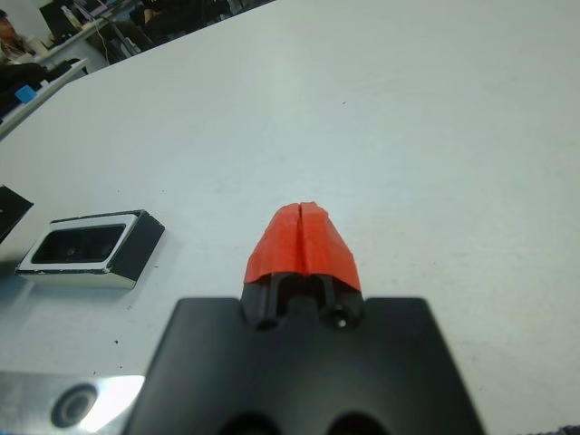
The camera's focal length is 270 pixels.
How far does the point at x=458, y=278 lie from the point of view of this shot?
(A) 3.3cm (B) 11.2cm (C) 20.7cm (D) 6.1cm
(B)
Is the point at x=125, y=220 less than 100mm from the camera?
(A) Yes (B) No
(B)
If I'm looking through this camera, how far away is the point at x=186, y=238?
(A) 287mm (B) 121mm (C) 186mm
(C)
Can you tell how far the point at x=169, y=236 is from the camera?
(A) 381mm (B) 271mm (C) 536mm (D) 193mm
(D)
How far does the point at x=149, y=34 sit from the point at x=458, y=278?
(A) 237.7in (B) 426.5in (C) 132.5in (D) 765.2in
(C)
